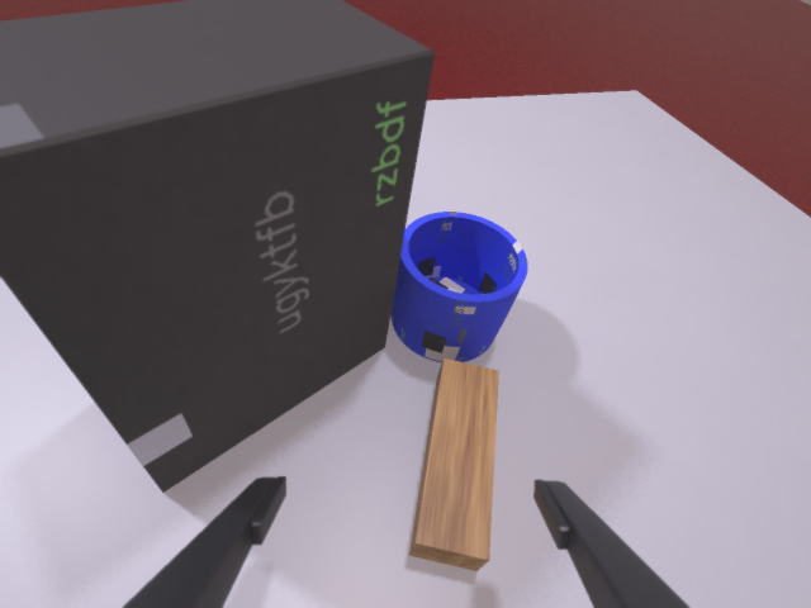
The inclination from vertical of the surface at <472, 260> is 2 degrees.
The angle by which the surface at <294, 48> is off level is 0 degrees.
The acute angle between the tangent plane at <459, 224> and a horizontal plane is 89 degrees.
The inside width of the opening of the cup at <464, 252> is 0.05 m.
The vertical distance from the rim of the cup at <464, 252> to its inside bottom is 0.04 m.
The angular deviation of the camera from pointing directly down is 42 degrees.
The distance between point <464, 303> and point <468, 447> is 0.05 m.
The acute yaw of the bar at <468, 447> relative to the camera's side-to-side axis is 80 degrees.
